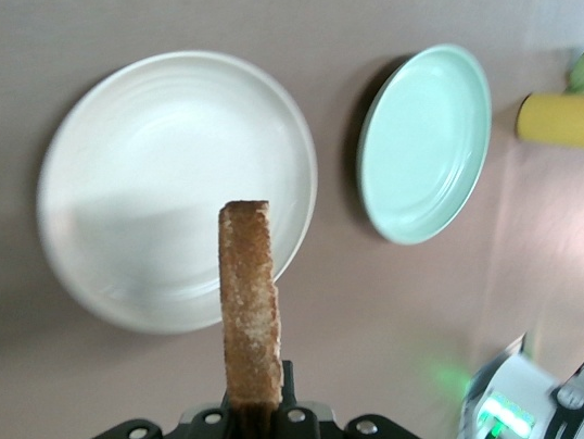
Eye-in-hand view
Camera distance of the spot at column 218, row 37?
29.8 centimeters
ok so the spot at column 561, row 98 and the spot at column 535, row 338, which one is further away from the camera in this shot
The spot at column 535, row 338
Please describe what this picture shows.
A black gripper holds a brown, bread-like piece above a pale surface with two plates, while a yellow object and a white device with a glowing green light appear at the right.
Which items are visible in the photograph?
Two plates, a brown bread-like piece, a black gripper, a yellow object, and a white device with a green light.
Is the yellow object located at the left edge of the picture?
No, it is at the right edge.
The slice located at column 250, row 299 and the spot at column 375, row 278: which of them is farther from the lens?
The spot at column 375, row 278
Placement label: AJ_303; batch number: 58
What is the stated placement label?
AJ_303
